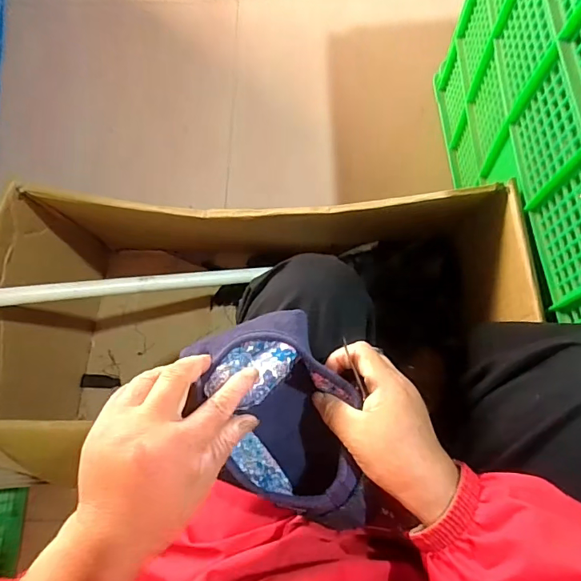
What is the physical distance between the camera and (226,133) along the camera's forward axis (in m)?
1.047

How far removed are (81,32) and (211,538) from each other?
1217 millimetres

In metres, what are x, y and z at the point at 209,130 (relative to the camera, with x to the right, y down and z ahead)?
(-0.185, -0.365, 1.049)

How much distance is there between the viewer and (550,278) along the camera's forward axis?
589 mm

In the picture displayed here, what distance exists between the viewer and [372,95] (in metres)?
1.037

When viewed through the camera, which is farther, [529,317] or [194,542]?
[529,317]

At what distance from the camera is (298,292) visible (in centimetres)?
43.8

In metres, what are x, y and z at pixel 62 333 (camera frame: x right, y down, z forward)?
(-0.408, 0.077, 0.823)

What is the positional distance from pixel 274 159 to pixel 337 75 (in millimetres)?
260

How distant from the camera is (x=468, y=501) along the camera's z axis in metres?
0.311

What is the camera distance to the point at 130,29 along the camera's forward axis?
3.722 feet

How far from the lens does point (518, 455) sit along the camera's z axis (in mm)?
403

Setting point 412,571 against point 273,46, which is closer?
point 412,571

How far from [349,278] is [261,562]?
25.8cm

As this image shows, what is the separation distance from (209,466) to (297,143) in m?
0.843

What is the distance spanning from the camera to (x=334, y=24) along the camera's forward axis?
1.121 metres

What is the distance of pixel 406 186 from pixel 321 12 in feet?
1.770

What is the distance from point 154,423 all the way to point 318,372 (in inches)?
5.15

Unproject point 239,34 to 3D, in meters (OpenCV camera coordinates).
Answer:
(-0.125, -0.628, 1.129)

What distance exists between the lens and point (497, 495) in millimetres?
312

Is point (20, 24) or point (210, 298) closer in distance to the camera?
point (210, 298)

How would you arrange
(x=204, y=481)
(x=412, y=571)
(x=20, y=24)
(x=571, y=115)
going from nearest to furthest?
1. (x=204, y=481)
2. (x=412, y=571)
3. (x=571, y=115)
4. (x=20, y=24)

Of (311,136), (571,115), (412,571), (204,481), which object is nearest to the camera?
(204,481)
